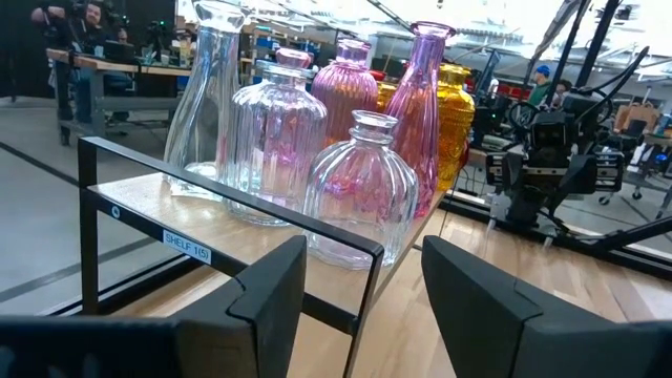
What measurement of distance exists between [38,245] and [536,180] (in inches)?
89.43

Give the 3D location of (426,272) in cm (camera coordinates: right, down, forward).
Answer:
(2.6, 2.4, 10.1)

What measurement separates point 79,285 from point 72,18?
9.526 feet

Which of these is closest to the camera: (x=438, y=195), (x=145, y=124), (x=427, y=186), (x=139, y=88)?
(x=427, y=186)

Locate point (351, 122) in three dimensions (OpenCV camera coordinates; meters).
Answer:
(0.011, -0.057, 0.278)

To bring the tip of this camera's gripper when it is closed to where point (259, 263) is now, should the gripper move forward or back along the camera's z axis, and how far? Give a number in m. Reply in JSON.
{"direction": "back", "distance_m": 0.027}

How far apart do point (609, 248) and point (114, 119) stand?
404.5cm

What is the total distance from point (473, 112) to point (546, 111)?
1.012 feet

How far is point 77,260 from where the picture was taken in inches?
66.81

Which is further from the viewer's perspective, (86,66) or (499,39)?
(499,39)

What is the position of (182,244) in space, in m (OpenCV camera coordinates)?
(-0.085, 0.028, 0.185)

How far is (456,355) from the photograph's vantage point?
0.274ft

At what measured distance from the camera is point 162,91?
3562mm

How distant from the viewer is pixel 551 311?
6.1 cm

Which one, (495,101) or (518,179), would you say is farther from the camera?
(495,101)

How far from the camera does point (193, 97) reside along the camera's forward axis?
22.2 centimetres

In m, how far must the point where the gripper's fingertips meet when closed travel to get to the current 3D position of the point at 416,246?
0.47

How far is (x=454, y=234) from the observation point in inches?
25.23

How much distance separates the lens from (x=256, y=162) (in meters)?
0.22

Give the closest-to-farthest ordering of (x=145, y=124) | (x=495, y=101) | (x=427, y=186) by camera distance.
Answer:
(x=427, y=186) < (x=495, y=101) < (x=145, y=124)

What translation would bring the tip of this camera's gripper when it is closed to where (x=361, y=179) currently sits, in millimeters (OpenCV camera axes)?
(3, -26, 77)

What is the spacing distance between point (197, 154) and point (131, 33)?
158.06 inches

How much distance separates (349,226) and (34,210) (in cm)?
265.3

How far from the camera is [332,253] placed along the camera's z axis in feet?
0.62

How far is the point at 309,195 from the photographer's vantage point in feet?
0.64

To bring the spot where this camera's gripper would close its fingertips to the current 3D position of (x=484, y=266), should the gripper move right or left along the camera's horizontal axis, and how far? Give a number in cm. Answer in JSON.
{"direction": "right", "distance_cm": 2.5}
